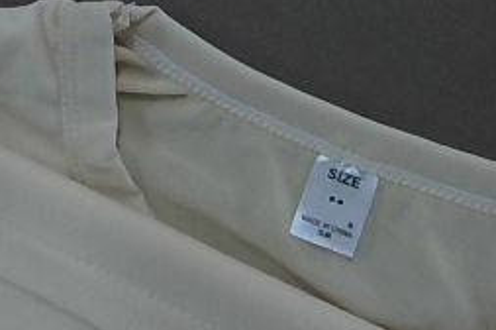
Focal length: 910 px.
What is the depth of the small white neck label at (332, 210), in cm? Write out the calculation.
Physical size: about 2.7 cm
Edge pixels: (319, 246), (350, 165)
Size in pixels = sqrt((350 - 319)^2 + (246 - 165)^2) = 87 px
Distance from the camera = focal length * physical size / size in pixels = 910 * 2.7 / 87 = 28.2 cm
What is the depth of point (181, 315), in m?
0.282
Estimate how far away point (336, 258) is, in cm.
28.0
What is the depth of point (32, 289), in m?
0.288
